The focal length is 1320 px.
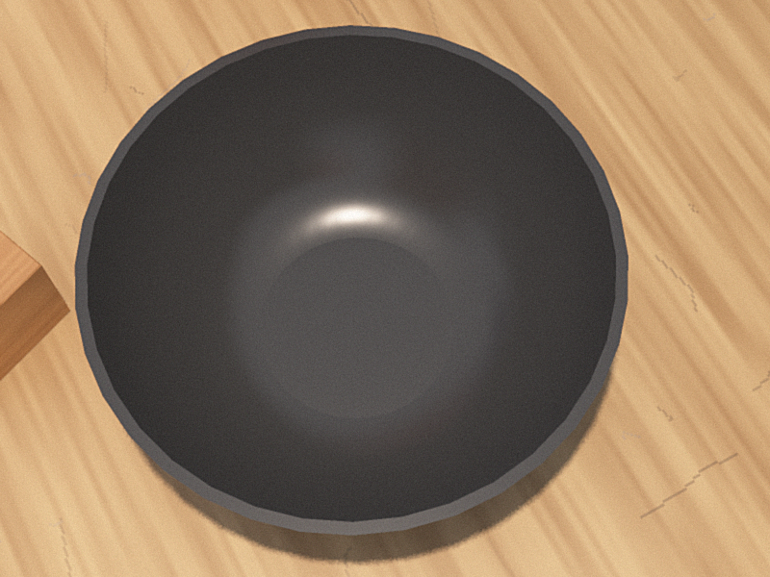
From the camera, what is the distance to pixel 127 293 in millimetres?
339

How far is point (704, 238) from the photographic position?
376 millimetres

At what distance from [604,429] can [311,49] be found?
0.128 m

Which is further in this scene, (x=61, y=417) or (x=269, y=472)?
(x=61, y=417)

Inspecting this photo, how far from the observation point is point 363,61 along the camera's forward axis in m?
0.353

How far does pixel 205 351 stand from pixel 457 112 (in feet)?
0.307

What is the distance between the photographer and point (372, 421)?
352 millimetres

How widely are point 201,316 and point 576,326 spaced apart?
10.1cm

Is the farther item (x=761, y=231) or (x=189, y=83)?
(x=761, y=231)

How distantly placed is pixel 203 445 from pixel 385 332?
62mm

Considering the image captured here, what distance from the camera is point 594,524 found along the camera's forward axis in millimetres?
345

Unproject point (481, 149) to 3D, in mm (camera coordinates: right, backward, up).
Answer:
(26, -359, 38)

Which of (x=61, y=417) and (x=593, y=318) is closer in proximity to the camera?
(x=593, y=318)

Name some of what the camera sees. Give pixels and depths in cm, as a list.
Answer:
- bowl [351,280]: 36.8 cm

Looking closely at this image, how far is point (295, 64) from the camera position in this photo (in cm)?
35.1

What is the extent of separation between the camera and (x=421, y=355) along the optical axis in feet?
1.178

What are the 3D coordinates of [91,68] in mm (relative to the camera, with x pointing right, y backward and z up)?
(-89, -399, 66)

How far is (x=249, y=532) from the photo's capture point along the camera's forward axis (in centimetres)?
34.5
